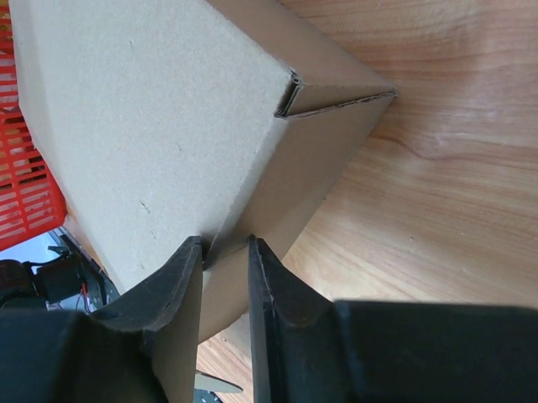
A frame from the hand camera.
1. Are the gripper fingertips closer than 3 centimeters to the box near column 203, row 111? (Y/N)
N.
